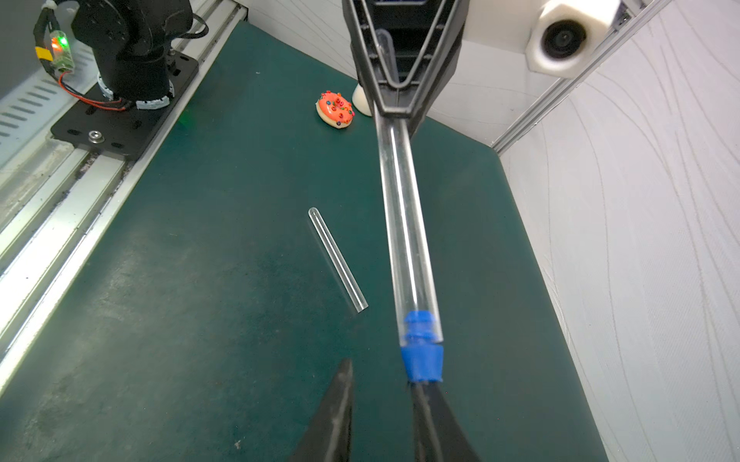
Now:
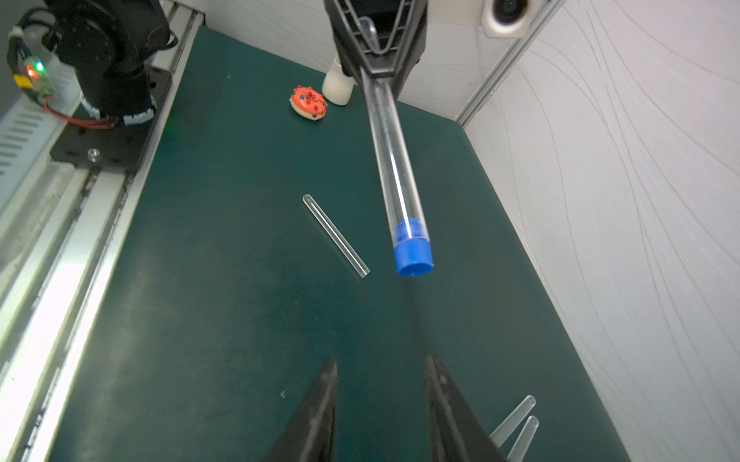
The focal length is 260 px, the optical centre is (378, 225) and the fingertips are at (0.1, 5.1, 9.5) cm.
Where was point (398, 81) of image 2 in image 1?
[415, 123]
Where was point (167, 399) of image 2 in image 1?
[101, 431]
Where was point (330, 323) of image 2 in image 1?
[312, 362]
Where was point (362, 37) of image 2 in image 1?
[379, 61]
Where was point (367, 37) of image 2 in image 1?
[385, 63]
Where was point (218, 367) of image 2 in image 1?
[171, 397]
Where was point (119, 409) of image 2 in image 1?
[44, 434]
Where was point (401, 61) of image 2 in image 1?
[421, 100]
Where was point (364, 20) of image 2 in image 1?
[384, 39]
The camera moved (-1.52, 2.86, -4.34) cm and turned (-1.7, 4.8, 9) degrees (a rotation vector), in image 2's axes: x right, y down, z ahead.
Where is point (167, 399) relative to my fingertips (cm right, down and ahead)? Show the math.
Match in image 1: (101, 431)
Lens distortion: small
With the camera's turn undone = (101, 431) rotated by (1.7, -4.8, -9) degrees = (98, 482)
Disparity in y = 482 - 399 = 83 px
Pixels from centre = 482 - 225 = 257 px
Depth = (focal length · move down - pixels from centre · move ahead) / disparity = (260 · 2.86 - 257 · (-4.34)) / 83 = (743.6 - (-1115.38)) / 83 = 1858.98 / 83 = 22.4 cm
Right of the camera ≈ -18.3 cm
Down from the camera ≈ 14.1 cm
From the fingertips = (right, down, depth) - fingertips = (-18.3, 14.1, 22.4) - (0.1, 5.1, 9.5) = (-18.4, 9.0, 12.9) cm
If I closed now, would that point be between the fingertips? no
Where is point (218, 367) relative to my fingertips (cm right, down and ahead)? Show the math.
Match in image 1: (171, 397)
Lens distortion: small
With the camera's turn undone = (171, 397) rotated by (1.7, -4.8, -9) degrees = (169, 431)
Disparity in y = 431 - 367 = 64 px
Pixels from centre = 431 - 225 = 206 px
Depth = (focal length · move down - pixels from centre · move ahead) / disparity = (260 · 2.86 - 206 · (-4.34)) / 64 = (743.6 - (-894.04)) / 64 = 1637.64 / 64 = 25.6 cm
Right of the camera ≈ -15.9 cm
Down from the camera ≈ 13.1 cm
From the fingertips = (right, down, depth) - fingertips = (-15.9, 13.1, 25.6) - (0.1, 5.1, 9.5) = (-16.0, 8.0, 16.1) cm
If I closed now, would that point be between the fingertips? no
